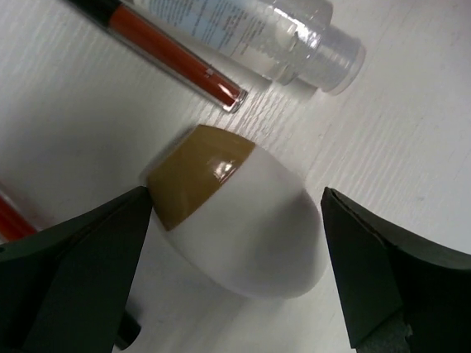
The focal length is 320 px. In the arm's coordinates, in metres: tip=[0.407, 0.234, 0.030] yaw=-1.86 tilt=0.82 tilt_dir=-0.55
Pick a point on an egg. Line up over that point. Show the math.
Egg: at (249, 234)
Going straight down, the gripper lands at: (235, 195)
Gap right in the picture ≈ 0.005 m
Gap up in the picture ≈ -0.016 m
Picture right, in the arm's axes = (cos(yaw), sin(yaw)) = (cos(-1.86), sin(-1.86)) = (-0.285, -0.958)
Picture up, in the arm's axes = (-sin(yaw), cos(yaw)) = (0.958, -0.285)
Move = gap right * picture right + gap up * picture up = 0.005 * (-0.285, -0.958) + (-0.016) * (0.958, -0.285) = (-0.017, 0.000) m
Goal = tip + move = (0.407, 0.234) + (-0.017, 0.000) = (0.390, 0.234) m
Distance to move = sqrt((-0.017)^2 + 0.000^2) = 0.017 m
Already lined up (within 0.02 m)? 0.017 < 0.02, so yes
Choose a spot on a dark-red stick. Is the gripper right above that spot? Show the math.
Dark-red stick: at (141, 35)
Going straight down, the gripper lands at: (235, 195)
Gap right in the picture ≈ -0.040 m
Gap up in the picture ≈ 0.069 m
Picture right, in the arm's axes = (cos(yaw), sin(yaw)) = (cos(-1.86), sin(-1.86)) = (-0.285, -0.958)
Picture up, in the arm's axes = (-sin(yaw), cos(yaw)) = (0.958, -0.285)
Move = gap right * picture right + gap up * picture up = -0.040 * (-0.285, -0.958) + 0.069 * (0.958, -0.285) = (0.078, 0.019) m
Goal = tip + move = (0.407, 0.234) + (0.078, 0.019) = (0.485, 0.253) m
Distance to move = sqrt(0.078^2 + 0.019^2) = 0.080 m
Lined up (within 0.02 m)? 0.080 >= 0.02, so no
